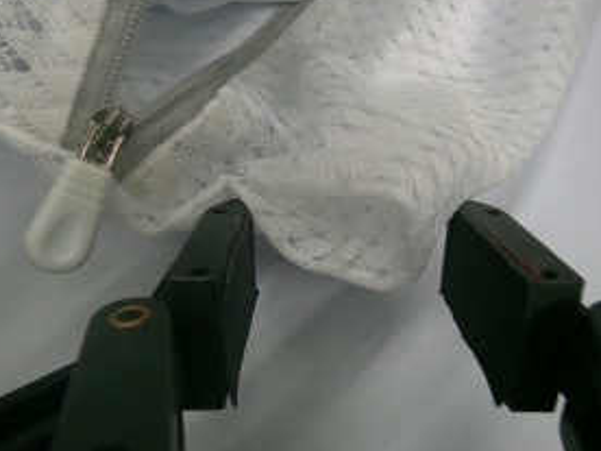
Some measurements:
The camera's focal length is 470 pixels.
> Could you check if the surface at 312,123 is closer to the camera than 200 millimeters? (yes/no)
Yes
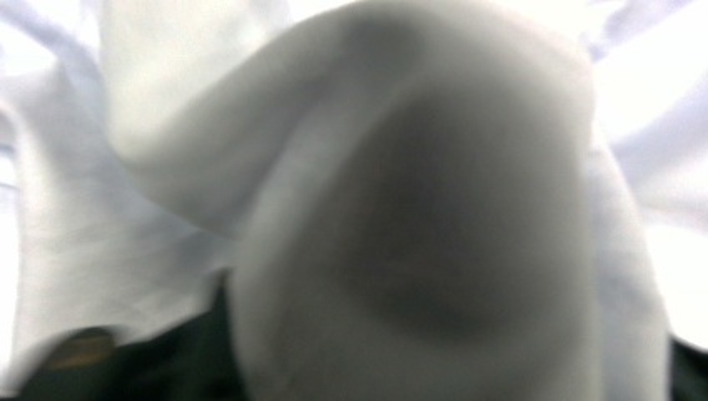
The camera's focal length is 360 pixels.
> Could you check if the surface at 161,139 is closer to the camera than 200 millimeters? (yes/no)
Yes
